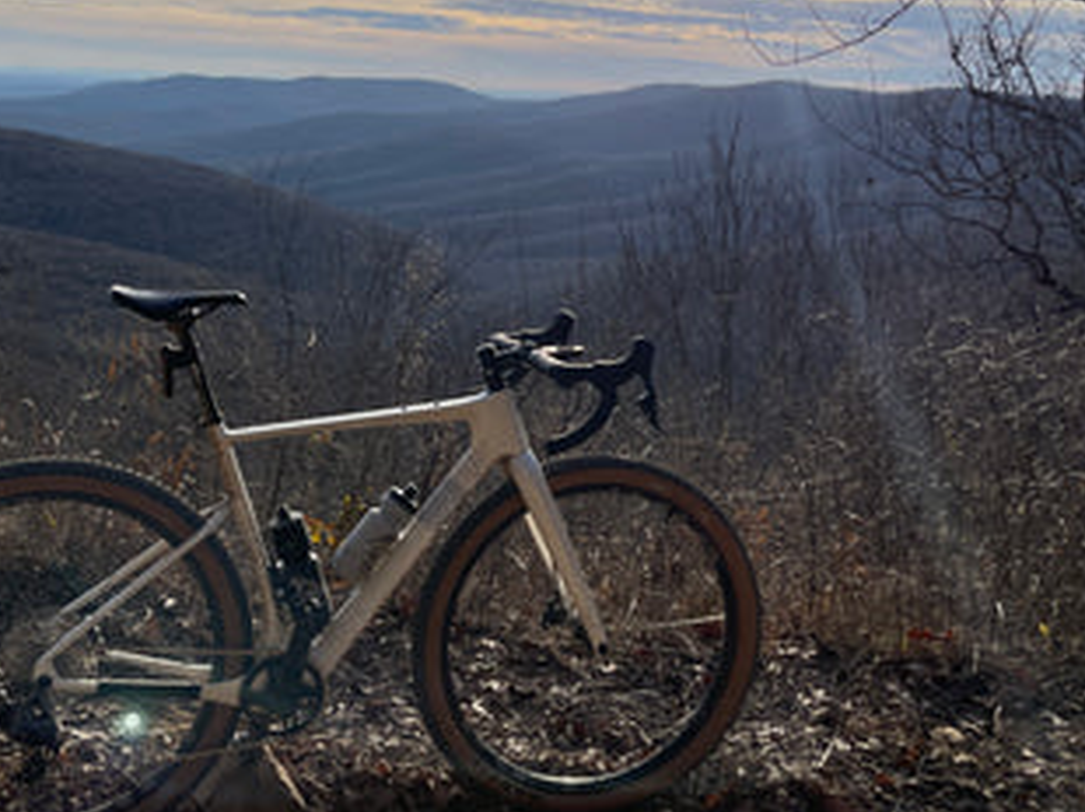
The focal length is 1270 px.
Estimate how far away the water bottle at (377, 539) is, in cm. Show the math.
Opposite edges: (412, 487), (336, 578)
True size: about 26.4 cm
Apparent size = sqrt((412 - 336)^2 + (578 - 487)^2) = 119 px
Distance = focal length * true size / apparent size = 1270 * 26.4 / 119 = 281.7 cm
